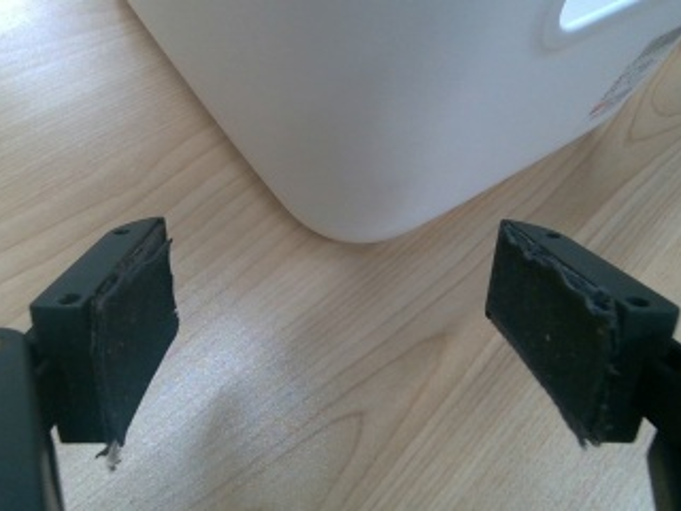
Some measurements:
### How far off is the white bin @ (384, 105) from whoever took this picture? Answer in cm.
10.8

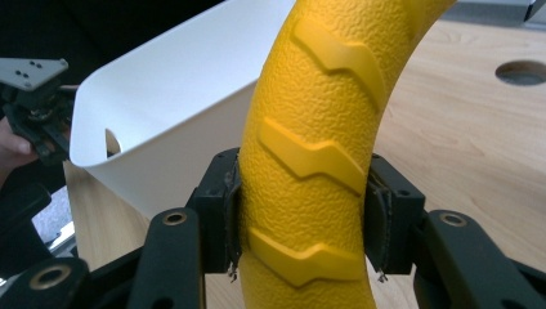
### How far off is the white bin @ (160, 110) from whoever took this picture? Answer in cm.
33.7

